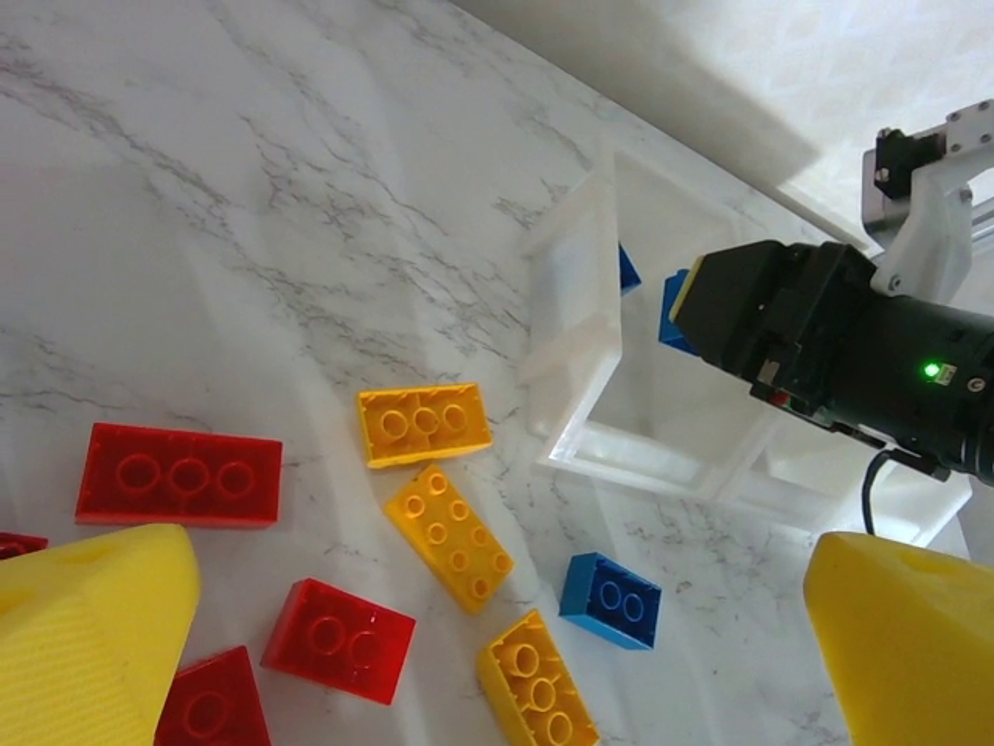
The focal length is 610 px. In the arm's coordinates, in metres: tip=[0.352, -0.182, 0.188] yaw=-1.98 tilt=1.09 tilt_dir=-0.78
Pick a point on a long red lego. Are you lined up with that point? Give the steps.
Long red lego: at (146, 474)
Going straight down, the gripper lands at: (235, 620)
Gap right in the image ≈ -0.042 m
Gap up in the image ≈ 0.044 m
Image right, in the arm's axes = (cos(yaw), sin(yaw)) = (cos(-1.98), sin(-1.98)) = (-0.398, -0.917)
Image up, in the arm's axes = (-sin(yaw), cos(yaw)) = (0.917, -0.398)
Move = gap right × image right + gap up × image up = -0.042 × (-0.398, -0.917) + 0.044 × (0.917, -0.398) = (0.057, 0.021) m
New position = tip + move = (0.352, -0.182) + (0.057, 0.021) = (0.409, -0.161) m
Length of the move = √(0.057² + 0.021²) = 0.061 m
Lined up (within 0.02 m)? 0.061 ≥ 0.02, so no
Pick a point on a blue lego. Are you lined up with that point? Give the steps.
Blue lego: at (609, 602)
Going straight down, the gripper lands at: (235, 620)
Gap right in the image ≈ 0.172 m
Gap up in the image ≈ 0.016 m
Image right, in the arm's axes = (cos(yaw), sin(yaw)) = (cos(-1.98), sin(-1.98)) = (-0.398, -0.917)
Image up, in the arm's axes = (-sin(yaw), cos(yaw)) = (0.917, -0.398)
Move = gap right × image right + gap up × image up = 0.172 × (-0.398, -0.917) + 0.016 × (0.917, -0.398) = (-0.054, -0.164) m
New position = tip + move = (0.352, -0.182) + (-0.054, -0.164) = (0.298, -0.346) m
Length of the move = √((-0.054)² + (-0.164)²) = 0.173 m
Lined up (within 0.02 m)? 0.173 ≥ 0.02, so no
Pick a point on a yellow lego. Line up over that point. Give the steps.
Yellow lego: at (536, 703)
Going straight down, the gripper lands at: (235, 620)
Gap right in the image ≈ 0.128 m
Gap up in the image ≈ -0.028 m
Image right, in the arm's axes = (cos(yaw), sin(yaw)) = (cos(-1.98), sin(-1.98)) = (-0.398, -0.917)
Image up, in the arm's axes = (-sin(yaw), cos(yaw)) = (0.917, -0.398)
Move = gap right × image right + gap up × image up = 0.128 × (-0.398, -0.917) + (-0.028) × (0.917, -0.398) = (-0.077, -0.106) m
New position = tip + move = (0.352, -0.182) + (-0.077, -0.106) = (0.275, -0.288) m
Length of the move = √((-0.077)² + (-0.106)²) = 0.131 m
Already lined up (within 0.02 m)? 0.131 ≥ 0.02, so no
